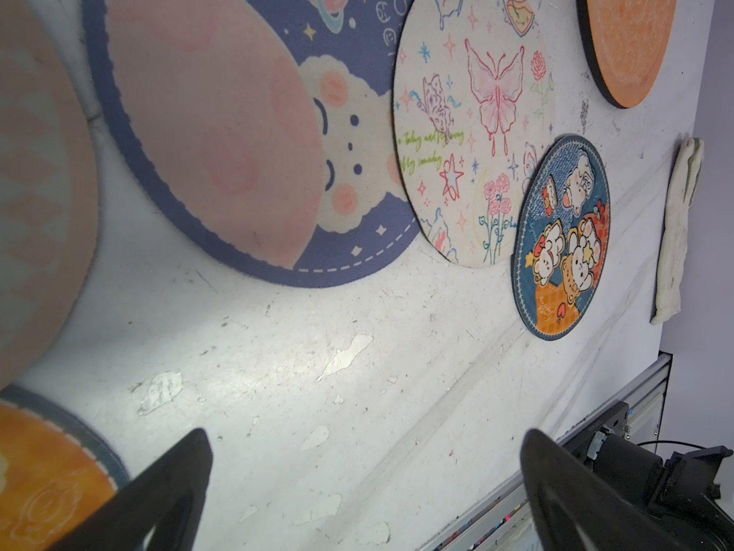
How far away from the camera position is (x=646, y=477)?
340 mm

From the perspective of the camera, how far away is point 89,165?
0.109 metres

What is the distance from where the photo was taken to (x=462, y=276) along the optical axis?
8.75 inches

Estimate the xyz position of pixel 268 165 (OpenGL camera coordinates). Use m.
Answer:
(-0.045, 0.047, -0.141)

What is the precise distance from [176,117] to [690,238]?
73.9 cm

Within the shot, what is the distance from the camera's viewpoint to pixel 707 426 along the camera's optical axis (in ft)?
1.760

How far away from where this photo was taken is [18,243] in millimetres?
102

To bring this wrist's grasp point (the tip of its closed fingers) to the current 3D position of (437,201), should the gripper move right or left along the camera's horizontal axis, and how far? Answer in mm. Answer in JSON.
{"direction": "right", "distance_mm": 44}

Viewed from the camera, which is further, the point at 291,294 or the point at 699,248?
the point at 699,248

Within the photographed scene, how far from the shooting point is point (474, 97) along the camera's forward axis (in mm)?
202

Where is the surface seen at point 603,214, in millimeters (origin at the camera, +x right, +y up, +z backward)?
(255, 62, -327)

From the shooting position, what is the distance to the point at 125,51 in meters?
0.110

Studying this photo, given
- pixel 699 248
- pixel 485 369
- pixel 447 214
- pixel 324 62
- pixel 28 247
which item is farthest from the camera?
pixel 699 248

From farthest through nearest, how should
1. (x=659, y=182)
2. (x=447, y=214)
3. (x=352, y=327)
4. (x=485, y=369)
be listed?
(x=659, y=182) > (x=485, y=369) > (x=447, y=214) > (x=352, y=327)

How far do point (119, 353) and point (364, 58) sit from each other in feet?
0.548

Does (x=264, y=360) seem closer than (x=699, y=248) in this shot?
Yes

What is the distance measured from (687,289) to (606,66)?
473mm

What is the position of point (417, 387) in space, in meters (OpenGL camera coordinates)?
(0.035, -0.072, -0.214)

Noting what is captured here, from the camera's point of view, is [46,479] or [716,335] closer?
[46,479]

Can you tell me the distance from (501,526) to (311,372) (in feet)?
0.925

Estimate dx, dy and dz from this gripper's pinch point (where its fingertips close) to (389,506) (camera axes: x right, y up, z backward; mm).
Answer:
(14, -101, -120)

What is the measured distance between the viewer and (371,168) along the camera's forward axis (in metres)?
0.169

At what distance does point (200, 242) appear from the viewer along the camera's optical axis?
131mm

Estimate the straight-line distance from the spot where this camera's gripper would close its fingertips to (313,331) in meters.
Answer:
0.079

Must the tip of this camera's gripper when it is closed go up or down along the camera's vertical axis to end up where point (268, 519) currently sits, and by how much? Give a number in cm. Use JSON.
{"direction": "down", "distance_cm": 7.3}

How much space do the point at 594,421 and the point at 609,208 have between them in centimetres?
25.7

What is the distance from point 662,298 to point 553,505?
0.547 m
